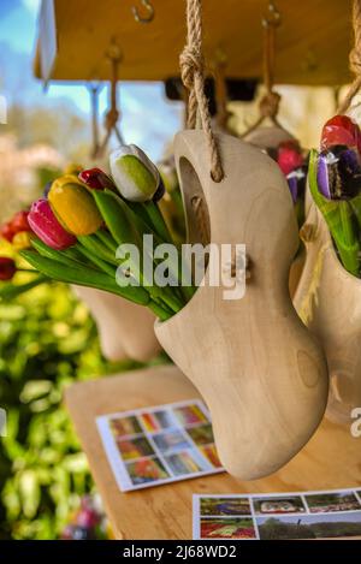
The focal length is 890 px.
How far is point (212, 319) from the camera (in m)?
0.64
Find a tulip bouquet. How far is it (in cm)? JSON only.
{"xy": [104, 227], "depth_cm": 66.4}
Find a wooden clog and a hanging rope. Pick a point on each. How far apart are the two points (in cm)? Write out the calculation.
Wooden clog: pixel (254, 326), depth ≈ 64.4 cm
Hanging rope: pixel (112, 102), depth ≈ 98.7 cm
Offset across the image ≈ 26.5 cm
Depth offset = 98.7 − 64.4 = 34.3 cm
Distance = √(offset across the image² + depth offset²) = √(26.5² + 34.3²) = 43.3 cm
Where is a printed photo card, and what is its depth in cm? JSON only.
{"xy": [159, 444], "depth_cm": 93.6}
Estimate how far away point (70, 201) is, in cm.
63.8
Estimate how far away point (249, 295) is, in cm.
64.3
